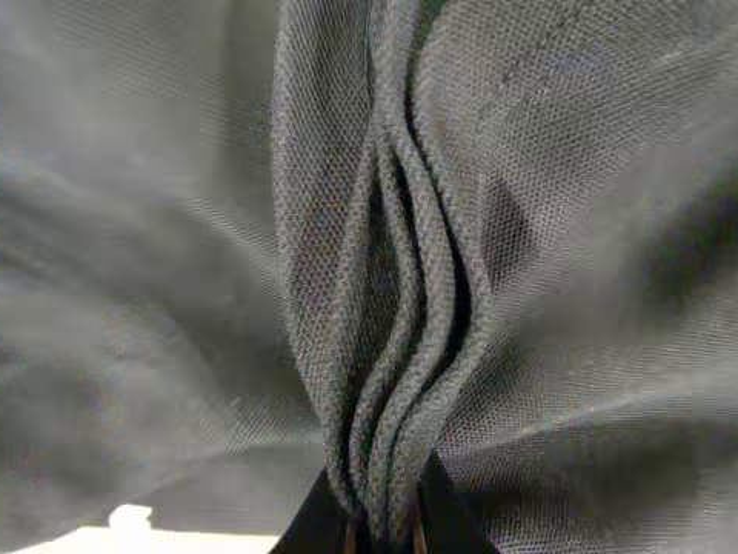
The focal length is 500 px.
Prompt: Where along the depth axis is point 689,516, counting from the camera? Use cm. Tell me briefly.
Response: The camera sees point 689,516 at a depth of 12 centimeters.

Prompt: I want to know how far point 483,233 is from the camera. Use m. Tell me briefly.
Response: Relative to the camera, point 483,233 sits at a depth of 0.10 meters.

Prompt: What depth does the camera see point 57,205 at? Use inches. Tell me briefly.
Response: Seen from the camera, point 57,205 lies at a depth of 4 inches.

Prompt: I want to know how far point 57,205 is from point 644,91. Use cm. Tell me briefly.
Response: As the crow flies, point 57,205 to point 644,91 is 12 centimeters.

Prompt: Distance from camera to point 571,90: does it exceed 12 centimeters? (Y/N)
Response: N

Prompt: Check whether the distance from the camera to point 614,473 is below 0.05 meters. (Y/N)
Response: N

